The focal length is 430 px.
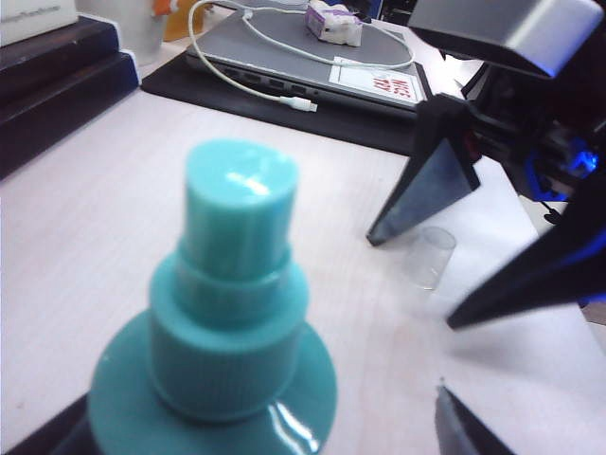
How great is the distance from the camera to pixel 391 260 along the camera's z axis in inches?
9.32

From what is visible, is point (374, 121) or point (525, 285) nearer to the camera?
point (525, 285)

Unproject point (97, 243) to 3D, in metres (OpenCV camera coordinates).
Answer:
(-0.099, 0.007, 0.200)

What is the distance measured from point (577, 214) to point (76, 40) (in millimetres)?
302

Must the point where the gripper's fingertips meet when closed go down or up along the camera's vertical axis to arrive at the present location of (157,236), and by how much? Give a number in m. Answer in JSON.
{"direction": "up", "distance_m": 0.034}

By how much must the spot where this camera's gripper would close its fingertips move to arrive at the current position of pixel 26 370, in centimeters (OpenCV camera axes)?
(-8.7, 1.0, 5.0)

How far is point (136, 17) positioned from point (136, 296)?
0.915 feet

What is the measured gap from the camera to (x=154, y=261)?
19.8 cm

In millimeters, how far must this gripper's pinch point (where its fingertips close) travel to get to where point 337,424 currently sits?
69

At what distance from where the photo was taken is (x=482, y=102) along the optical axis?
0.222m

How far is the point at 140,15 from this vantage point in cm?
35.8

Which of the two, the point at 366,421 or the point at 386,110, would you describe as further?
the point at 386,110

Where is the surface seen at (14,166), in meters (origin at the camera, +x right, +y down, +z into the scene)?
(-0.158, -0.033, 0.230)

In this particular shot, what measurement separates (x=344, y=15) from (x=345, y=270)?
38.2 cm

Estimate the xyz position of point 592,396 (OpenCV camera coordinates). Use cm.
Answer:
(12.4, 7.4, 18.9)

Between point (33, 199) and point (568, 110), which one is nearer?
point (568, 110)

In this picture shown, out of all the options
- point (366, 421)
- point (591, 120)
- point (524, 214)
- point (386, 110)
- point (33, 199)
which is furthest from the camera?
point (386, 110)

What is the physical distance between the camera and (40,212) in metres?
0.208

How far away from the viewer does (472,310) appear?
0.601ft

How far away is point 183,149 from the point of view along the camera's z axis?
11.21 inches

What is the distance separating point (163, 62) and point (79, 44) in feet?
0.416

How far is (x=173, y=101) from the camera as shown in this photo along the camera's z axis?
0.341 metres

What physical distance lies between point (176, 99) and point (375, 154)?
16.4 cm

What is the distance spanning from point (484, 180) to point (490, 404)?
0.699ft

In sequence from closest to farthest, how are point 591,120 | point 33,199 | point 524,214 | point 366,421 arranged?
point 366,421 → point 591,120 → point 33,199 → point 524,214

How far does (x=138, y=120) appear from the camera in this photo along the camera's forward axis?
302 mm

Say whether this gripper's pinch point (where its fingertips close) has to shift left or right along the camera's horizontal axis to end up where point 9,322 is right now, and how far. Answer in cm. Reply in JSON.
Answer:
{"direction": "left", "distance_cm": 10.1}
